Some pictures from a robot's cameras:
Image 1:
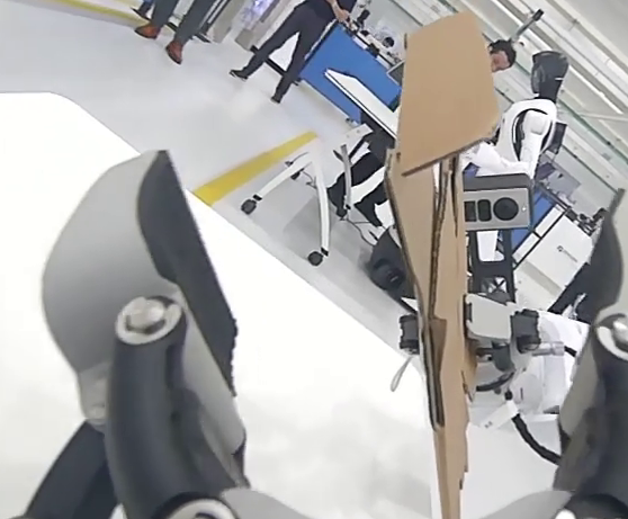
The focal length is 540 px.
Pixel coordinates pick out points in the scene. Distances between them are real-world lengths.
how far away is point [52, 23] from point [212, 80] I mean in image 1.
About 136 centimetres.

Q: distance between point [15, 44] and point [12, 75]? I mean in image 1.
About 31 centimetres.

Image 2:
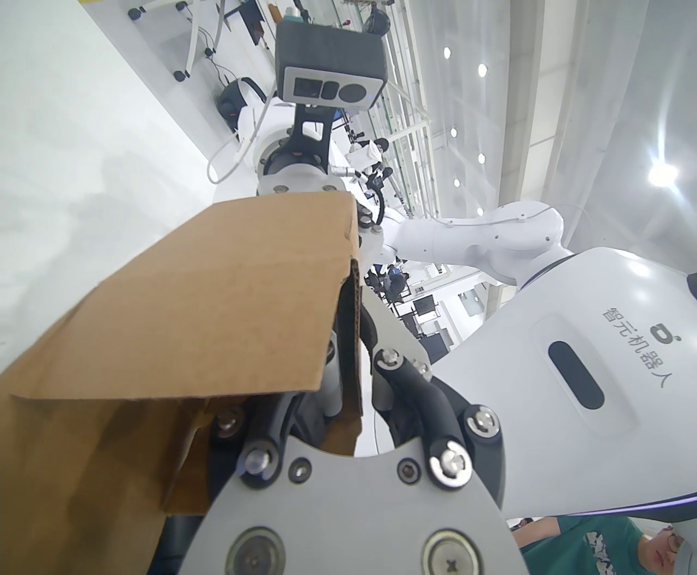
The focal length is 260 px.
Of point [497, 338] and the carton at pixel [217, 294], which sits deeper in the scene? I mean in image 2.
Point [497, 338].

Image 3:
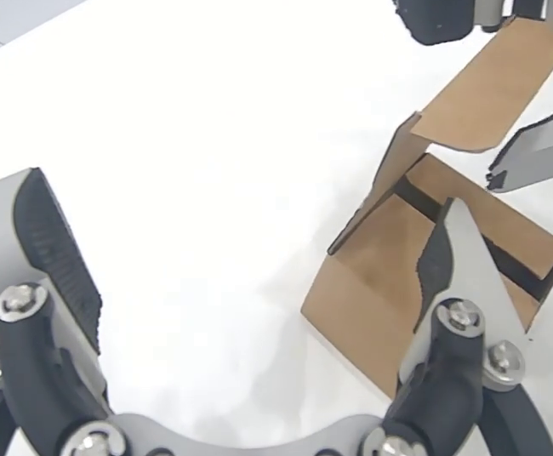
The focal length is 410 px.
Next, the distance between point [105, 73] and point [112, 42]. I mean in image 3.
About 4 centimetres.

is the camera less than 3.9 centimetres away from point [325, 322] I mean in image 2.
No.

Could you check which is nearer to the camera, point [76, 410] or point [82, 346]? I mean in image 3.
Point [76, 410].

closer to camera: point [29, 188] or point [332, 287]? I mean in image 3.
Point [29, 188].

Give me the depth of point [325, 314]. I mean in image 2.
About 7 centimetres.

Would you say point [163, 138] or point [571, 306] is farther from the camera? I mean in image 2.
Point [163, 138].

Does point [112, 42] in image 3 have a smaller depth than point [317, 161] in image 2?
No.

